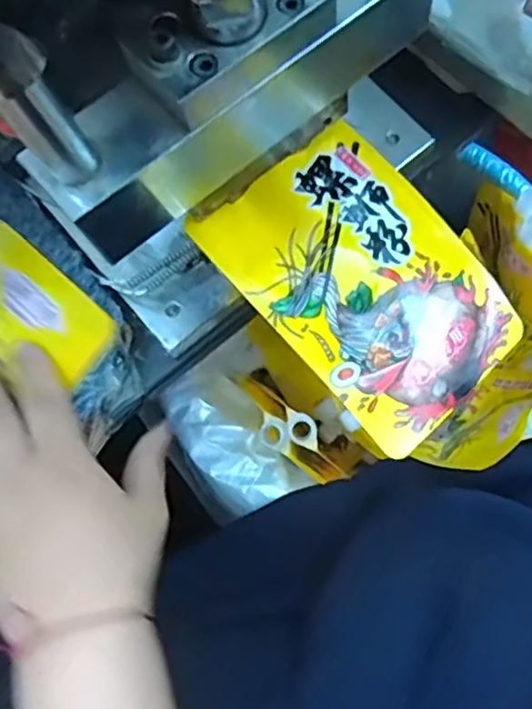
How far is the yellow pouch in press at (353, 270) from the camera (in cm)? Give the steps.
Endpoints: (263, 173), (459, 402)
True size ≈ 16.9 cm
Apparent size = √((459 − 263)² + (402 − 173)²) = 301 px
Focal length ≈ 650 px
Distance from the camera = focal length × true size / apparent size = 650 × 16.9 / 301 = 36.5 cm
